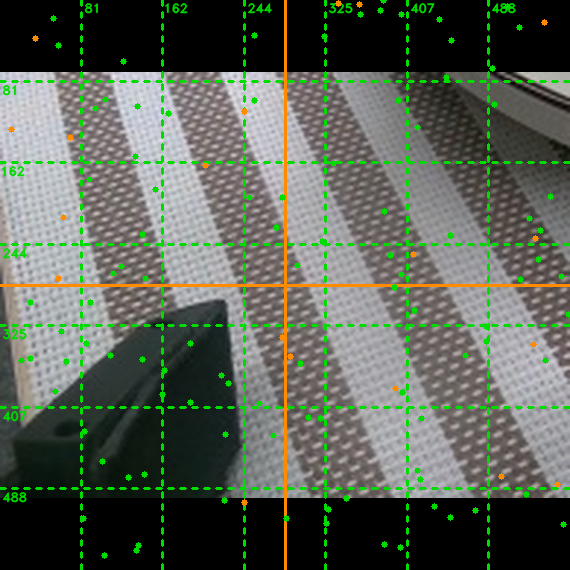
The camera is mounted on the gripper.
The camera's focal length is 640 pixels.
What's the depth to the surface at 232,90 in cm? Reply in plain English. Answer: 14.4 cm, roughly.
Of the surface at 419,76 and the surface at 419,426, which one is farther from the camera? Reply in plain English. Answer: The surface at 419,76 is farther.
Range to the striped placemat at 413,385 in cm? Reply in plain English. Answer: It's about 10.4 cm away.
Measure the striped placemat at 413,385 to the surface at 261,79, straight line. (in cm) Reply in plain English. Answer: Around 7.9 cm, point to point.
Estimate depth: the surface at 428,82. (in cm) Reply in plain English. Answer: It's 13.7 cm away.
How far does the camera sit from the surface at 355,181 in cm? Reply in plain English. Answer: Roughly 12.7 cm from the viewpoint.
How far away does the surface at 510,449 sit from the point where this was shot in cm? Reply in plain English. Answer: Roughly 9.5 cm.
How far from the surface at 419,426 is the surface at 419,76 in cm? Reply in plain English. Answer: Roughly 8.0 cm in a straight line.
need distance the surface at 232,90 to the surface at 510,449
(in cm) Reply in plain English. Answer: 9.6 cm or so.
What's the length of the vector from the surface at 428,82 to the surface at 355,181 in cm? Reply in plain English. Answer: roughly 3.1 cm
